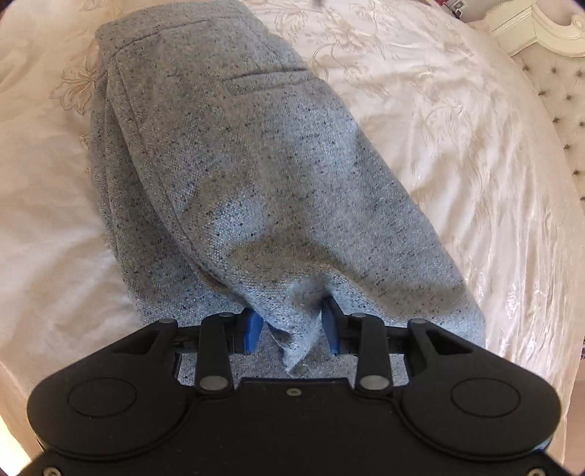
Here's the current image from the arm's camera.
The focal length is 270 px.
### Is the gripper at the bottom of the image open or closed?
The gripper appears to be open, with a gap between its two dark fingers.

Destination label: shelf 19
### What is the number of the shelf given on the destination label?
The destination label gives shelf number 19.

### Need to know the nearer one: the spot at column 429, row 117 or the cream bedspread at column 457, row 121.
spot at column 429, row 117

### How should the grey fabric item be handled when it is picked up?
It should be gripped by a raised fold and lifted gently so that the cloth underneath is not pulled along with it.

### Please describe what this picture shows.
The picture shows a crumpled grey piece of fabric lying on a cream-coloured, patterned cloth surface, with a black gripper in the foreground.

